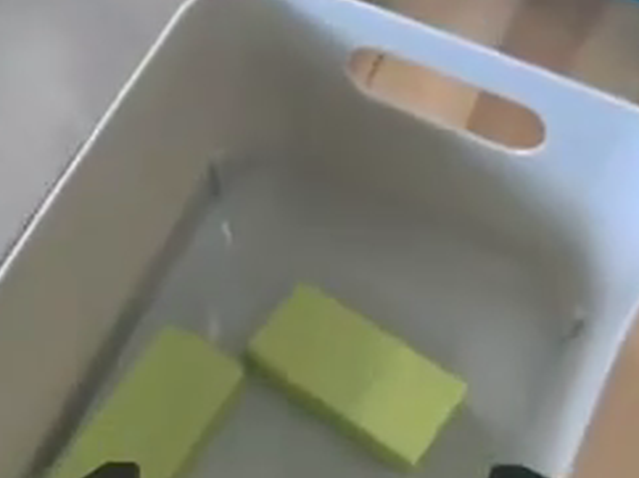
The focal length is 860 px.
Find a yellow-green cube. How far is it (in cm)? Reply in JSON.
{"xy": [326, 352], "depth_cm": 25.5}
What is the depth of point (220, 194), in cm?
28.5
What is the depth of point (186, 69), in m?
0.232
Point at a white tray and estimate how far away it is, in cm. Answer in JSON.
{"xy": [254, 183], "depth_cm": 28.7}
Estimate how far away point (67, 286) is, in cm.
22.7
